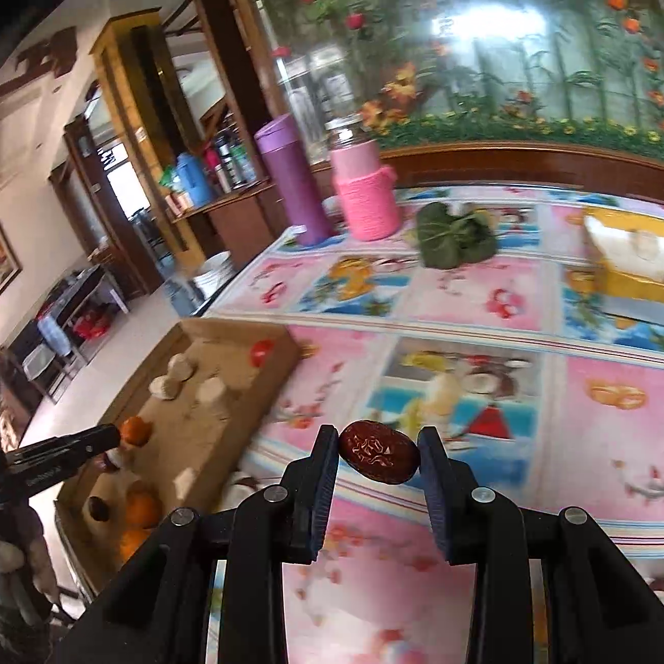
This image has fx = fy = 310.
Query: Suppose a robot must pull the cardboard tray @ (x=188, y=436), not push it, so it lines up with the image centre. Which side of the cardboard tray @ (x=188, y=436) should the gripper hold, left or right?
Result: Right
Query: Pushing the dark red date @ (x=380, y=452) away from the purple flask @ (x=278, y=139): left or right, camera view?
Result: Right
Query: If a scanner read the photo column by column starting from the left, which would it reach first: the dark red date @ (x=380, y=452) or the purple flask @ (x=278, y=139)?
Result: The purple flask
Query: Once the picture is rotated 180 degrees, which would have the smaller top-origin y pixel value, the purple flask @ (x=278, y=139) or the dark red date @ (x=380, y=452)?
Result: The dark red date
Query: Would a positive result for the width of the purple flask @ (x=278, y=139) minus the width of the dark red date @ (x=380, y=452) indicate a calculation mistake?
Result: No
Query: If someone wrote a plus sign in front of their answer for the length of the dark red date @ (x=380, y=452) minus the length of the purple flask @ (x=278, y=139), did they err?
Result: Yes
